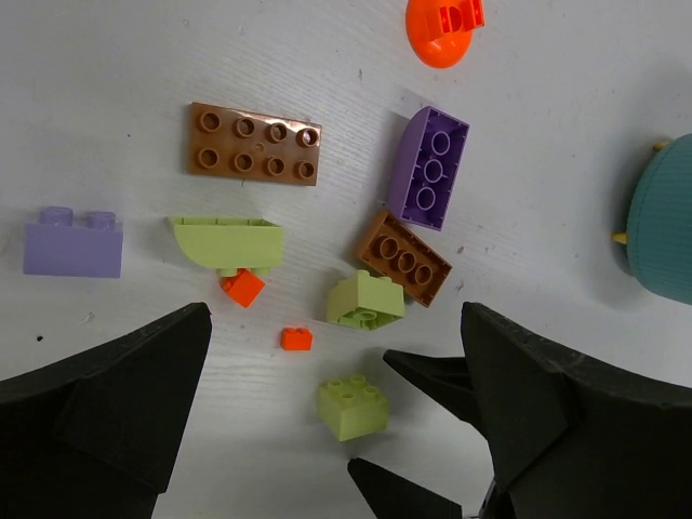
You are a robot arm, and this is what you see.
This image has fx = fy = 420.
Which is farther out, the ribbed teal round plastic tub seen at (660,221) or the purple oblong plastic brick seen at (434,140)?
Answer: It's the ribbed teal round plastic tub.
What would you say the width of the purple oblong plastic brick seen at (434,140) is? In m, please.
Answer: 0.037 metres wide.
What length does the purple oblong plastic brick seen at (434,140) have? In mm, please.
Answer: It's 63 millimetres long.
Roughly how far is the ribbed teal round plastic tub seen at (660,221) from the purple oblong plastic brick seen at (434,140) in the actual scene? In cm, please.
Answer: About 20.4 centimetres, straight-line.
